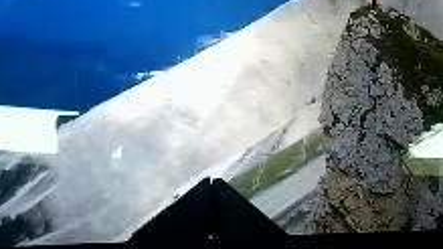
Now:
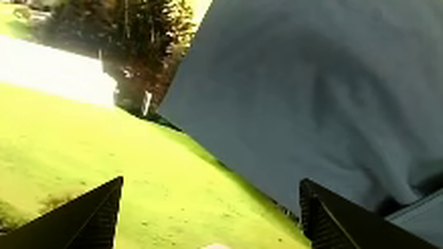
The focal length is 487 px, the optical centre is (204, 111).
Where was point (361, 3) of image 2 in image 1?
out of view
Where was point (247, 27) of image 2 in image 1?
out of view
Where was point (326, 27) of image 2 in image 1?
out of view
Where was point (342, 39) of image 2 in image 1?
out of view
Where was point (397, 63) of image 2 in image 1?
out of view
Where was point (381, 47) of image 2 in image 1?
out of view
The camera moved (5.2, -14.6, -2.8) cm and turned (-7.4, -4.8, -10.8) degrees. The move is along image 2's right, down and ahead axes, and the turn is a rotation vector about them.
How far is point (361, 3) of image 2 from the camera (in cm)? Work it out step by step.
In image 1: out of view, so can't triangulate
Depth by eye ≈ 23.8 cm
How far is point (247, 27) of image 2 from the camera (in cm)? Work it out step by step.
In image 1: out of view, so can't triangulate
Depth by eye ≈ 22.9 cm
